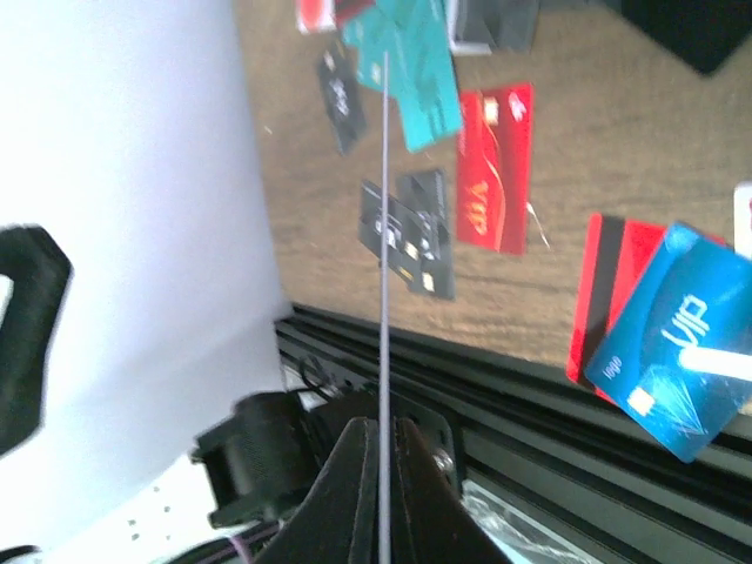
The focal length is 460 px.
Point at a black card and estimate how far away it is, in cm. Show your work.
Location: (337, 79)
Edges: (329, 47), (353, 143)
Size in the image = sqrt((353 - 329)^2 + (143 - 47)^2) = 99 px
Physical size: about 8.1 cm
Distance from the camera = focal length * physical size / size in the image = 460 * 8.1 / 99 = 37.6 cm
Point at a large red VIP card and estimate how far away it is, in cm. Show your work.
Location: (495, 141)
Edges: (490, 248), (497, 88)
Size in the image = sqrt((497 - 490)^2 + (248 - 88)^2) = 160 px
Physical size: about 8.5 cm
Distance from the camera = focal length * physical size / size in the image = 460 * 8.5 / 160 = 24.4 cm
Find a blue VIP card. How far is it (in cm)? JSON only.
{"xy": [690, 300], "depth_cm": 17.5}
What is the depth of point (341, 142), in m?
0.386
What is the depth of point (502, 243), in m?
0.254
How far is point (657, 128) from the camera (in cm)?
17.4
